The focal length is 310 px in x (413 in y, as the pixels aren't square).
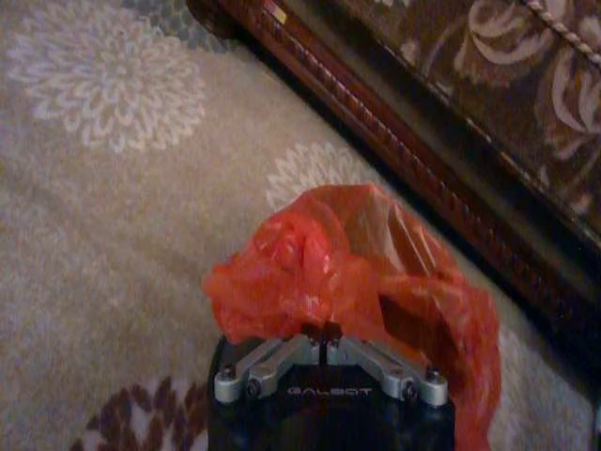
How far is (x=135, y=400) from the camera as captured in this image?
38.8 centimetres

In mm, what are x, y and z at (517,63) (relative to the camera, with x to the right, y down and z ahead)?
(369, -215, 526)

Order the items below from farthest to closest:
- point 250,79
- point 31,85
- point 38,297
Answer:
point 250,79 → point 31,85 → point 38,297

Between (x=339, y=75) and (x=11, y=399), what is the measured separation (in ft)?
2.273

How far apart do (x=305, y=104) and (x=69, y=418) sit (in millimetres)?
719

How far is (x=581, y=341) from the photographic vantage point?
2.641 feet

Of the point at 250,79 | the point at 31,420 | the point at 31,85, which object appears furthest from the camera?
the point at 250,79

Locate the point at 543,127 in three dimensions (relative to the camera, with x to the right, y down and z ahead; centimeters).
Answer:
(43.1, -13.7, 54.8)

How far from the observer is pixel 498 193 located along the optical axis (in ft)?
2.359

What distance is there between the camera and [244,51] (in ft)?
2.747

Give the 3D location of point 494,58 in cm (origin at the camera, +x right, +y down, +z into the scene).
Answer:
(33.2, -22.4, 53.2)

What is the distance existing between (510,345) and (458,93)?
0.557m

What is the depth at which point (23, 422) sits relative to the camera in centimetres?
33.3

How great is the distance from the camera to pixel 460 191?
0.744 m

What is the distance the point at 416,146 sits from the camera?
0.732 metres

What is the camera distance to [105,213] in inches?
18.49

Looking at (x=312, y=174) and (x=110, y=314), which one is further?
(x=312, y=174)

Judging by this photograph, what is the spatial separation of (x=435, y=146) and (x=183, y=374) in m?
0.639

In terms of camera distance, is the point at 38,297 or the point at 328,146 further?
the point at 328,146

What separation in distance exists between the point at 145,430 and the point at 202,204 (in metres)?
0.288

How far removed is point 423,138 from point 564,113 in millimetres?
261

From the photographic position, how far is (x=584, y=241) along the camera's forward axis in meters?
0.612

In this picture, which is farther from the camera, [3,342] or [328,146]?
[328,146]
